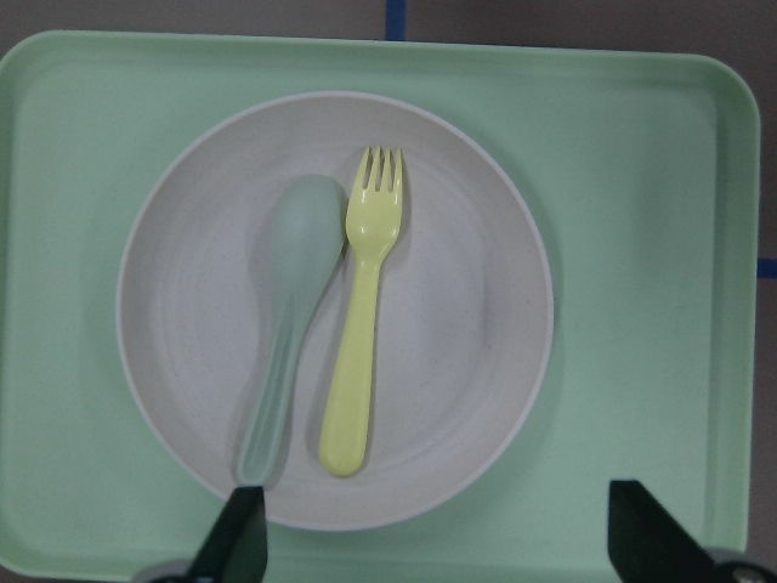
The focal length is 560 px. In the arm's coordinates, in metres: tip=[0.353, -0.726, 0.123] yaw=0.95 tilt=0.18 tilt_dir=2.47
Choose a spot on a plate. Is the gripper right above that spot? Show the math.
Plate: pixel (465, 312)
Going straight down, the gripper lands at: (416, 428)
Error right in the image ≈ 0.025 m
Error up in the image ≈ 0.057 m
Image right, in the arm's axes = (cos(yaw), sin(yaw)) = (cos(0.95), sin(0.95)) = (0.582, 0.813)
Image up, in the arm's axes = (-sin(yaw), cos(yaw)) = (-0.813, 0.582)
Move = error right × image right + error up × image up = 0.025 × (0.582, 0.813) + 0.057 × (-0.813, 0.582) = (-0.032, 0.053) m
New position = tip + move = (0.353, -0.726) + (-0.032, 0.053) = (0.321, -0.673) m
Distance to move = √((-0.032)² + 0.053²) = 0.062 m
Lined up (within 0.02 m)? 0.062 ≥ 0.02, so no
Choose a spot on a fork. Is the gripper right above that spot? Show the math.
Fork: pixel (373, 218)
Going straight down, the gripper lands at: (416, 428)
Error right in the image ≈ -0.019 m
Error up in the image ≈ 0.103 m
Image right, in the arm's axes = (cos(yaw), sin(yaw)) = (cos(0.95), sin(0.95)) = (0.582, 0.813)
Image up, in the arm's axes = (-sin(yaw), cos(yaw)) = (-0.813, 0.582)
Move = error right × image right + error up × image up = -0.019 × (0.582, 0.813) + 0.103 × (-0.813, 0.582) = (-0.095, 0.044) m
New position = tip + move = (0.353, -0.726) + (-0.095, 0.044) = (0.258, -0.682) m
Distance to move = √((-0.095)² + 0.044²) = 0.105 m
Lined up (within 0.02 m)? 0.105 ≥ 0.02, so no
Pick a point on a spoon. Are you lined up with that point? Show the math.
Spoon: pixel (306, 237)
Going straight down, the gripper lands at: (416, 428)
Error right in the image ≈ -0.051 m
Error up in the image ≈ 0.094 m
Image right, in the arm's axes = (cos(yaw), sin(yaw)) = (cos(0.95), sin(0.95)) = (0.582, 0.813)
Image up, in the arm's axes = (-sin(yaw), cos(yaw)) = (-0.813, 0.582)
Move = error right × image right + error up × image up = -0.051 × (0.582, 0.813) + 0.094 × (-0.813, 0.582) = (-0.106, 0.013) m
New position = tip + move = (0.353, -0.726) + (-0.106, 0.013) = (0.247, -0.713) m
Distance to move = √((-0.106)² + 0.013²) = 0.107 m
Lined up (within 0.02 m)? 0.107 ≥ 0.02, so no
